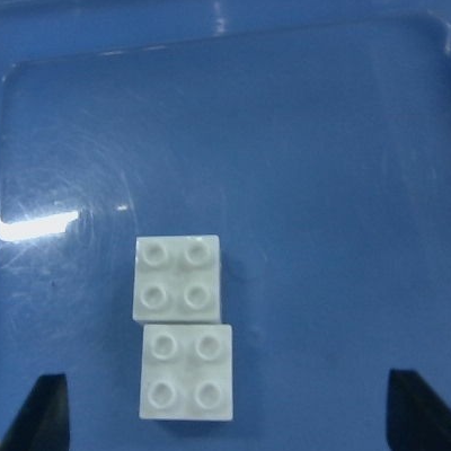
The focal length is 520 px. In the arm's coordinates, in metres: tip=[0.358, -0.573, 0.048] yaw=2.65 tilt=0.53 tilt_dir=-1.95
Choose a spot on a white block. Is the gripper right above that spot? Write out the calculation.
White block: pixel (185, 356)
Where the gripper would land: (225, 389)
Error right in the image ≈ -0.013 m
Error up in the image ≈ 0.011 m
Image right, in the arm's axes = (cos(yaw), sin(yaw)) = (cos(2.65), sin(2.65)) = (-0.882, 0.472)
Image up, in the arm's axes = (-sin(yaw), cos(yaw)) = (-0.472, -0.882)
Move = error right × image right + error up × image up = -0.013 × (-0.882, 0.472) + 0.011 × (-0.472, -0.882) = (0.006, -0.016) m
New position = tip + move = (0.358, -0.573) + (0.006, -0.016) = (0.364, -0.589) m
Length of the move = √(0.006² + (-0.016)²) = 0.017 m
Lined up (within 0.02 m)? 0.017 < 0.02, so yes
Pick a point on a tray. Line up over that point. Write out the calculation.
Tray: pixel (325, 105)
Where the gripper would land: (225, 389)
Error right in the image ≈ 0.051 m
Error up in the image ≈ 0.120 m
Image right, in the arm's axes = (cos(yaw), sin(yaw)) = (cos(2.65), sin(2.65)) = (-0.882, 0.472)
Image up, in the arm's axes = (-sin(yaw), cos(yaw)) = (-0.472, -0.882)
Move = error right × image right + error up × image up = 0.051 × (-0.882, 0.472) + 0.120 × (-0.472, -0.882) = (-0.102, -0.082) m
New position = tip + move = (0.358, -0.573) + (-0.102, -0.082) = (0.256, -0.655) m
Length of the move = √((-0.102)² + (-0.082)²) = 0.131 m
Lined up before moving (within 0.02 m)? 0.131 ≥ 0.02, so no
